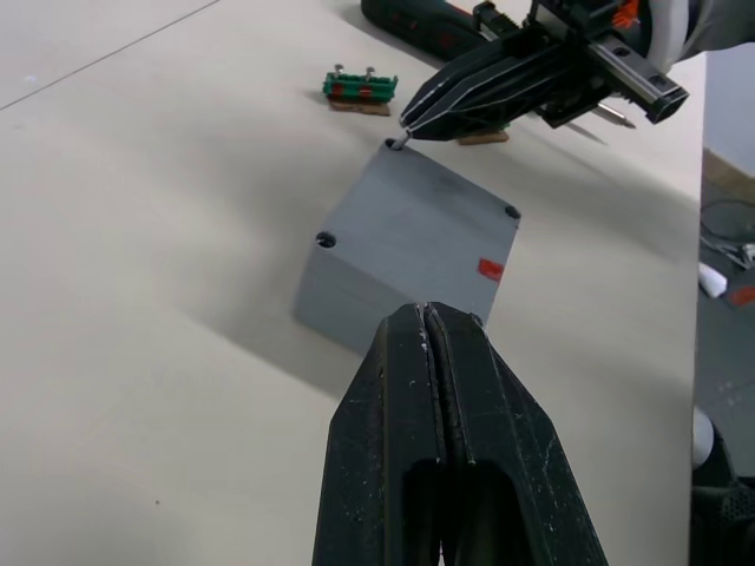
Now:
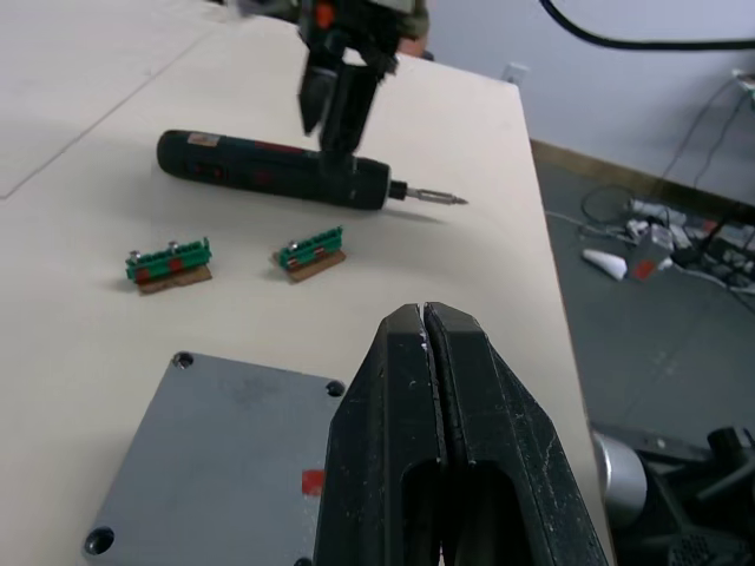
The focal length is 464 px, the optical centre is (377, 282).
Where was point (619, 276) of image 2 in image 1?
[714, 294]
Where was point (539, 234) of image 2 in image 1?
[690, 185]
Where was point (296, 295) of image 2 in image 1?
[460, 154]
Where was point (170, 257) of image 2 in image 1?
[363, 83]
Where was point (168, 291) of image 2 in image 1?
[353, 113]
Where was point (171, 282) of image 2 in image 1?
[357, 106]
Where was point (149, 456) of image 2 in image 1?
[362, 201]
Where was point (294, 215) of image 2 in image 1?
hidden
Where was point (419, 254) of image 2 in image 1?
[573, 161]
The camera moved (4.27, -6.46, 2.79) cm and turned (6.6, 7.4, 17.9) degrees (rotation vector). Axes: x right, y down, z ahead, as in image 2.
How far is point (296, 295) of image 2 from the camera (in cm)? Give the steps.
In image 1: (460, 154)
Lens distortion: small
With the camera's turn undone = (460, 154) rotated by (-6.6, -7.4, -17.9) degrees = (365, 201)
Disparity in y = 201 - 295 = -94 px
Pixels from centre = 201 - 282 = -81 px
Depth = (focal length × move down - pixels from centre × move ahead) / disparity = (464 × (-6.46) - (-81) × 2.79) / (-94) = (-2997.44 - (-225.99)) / (-94) = -2771.45 / (-94) = 29.5 cm
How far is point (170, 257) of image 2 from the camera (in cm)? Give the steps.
In image 1: (363, 83)
Lens distortion: small
With the camera's turn undone = (363, 83) rotated by (-6.6, -7.4, -17.9) degrees = (254, 162)
Disparity in y = 162 - 257 = -95 px
Pixels from centre = 162 - 282 = -120 px
Depth = (focal length × move down - pixels from centre × move ahead) / disparity = (464 × (-6.46) - (-120) × 2.79) / (-95) = (-2997.44 - (-334.8)) / (-95) = -2662.64 / (-95) = 28.0 cm
